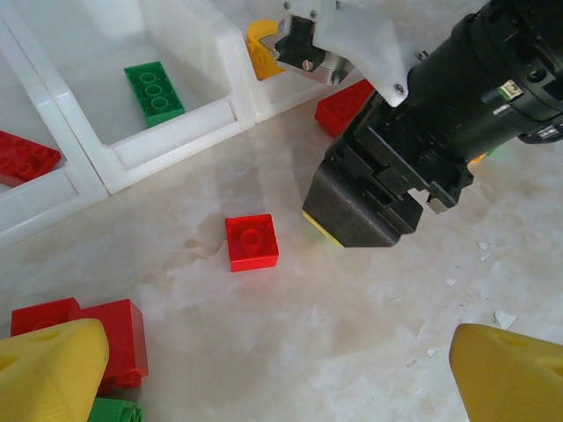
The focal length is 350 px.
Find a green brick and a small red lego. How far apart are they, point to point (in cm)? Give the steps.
Green brick: at (154, 92), depth: about 29.0 cm
Small red lego: at (252, 242), depth: about 22.9 cm
Gap across the image: about 14.9 cm
Depth gap = 29.0 - 22.9 = 6.1 cm
Distance = sqrt(gap across the image^2 + depth gap^2) = sqrt(14.9^2 + 6.1^2) = 16.1 cm
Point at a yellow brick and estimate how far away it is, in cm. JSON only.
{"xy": [262, 44], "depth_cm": 31.3}
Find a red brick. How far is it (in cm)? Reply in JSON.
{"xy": [26, 158], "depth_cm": 24.3}
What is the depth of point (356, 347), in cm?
22.2
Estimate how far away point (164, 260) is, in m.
0.24
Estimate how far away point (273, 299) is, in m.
0.23
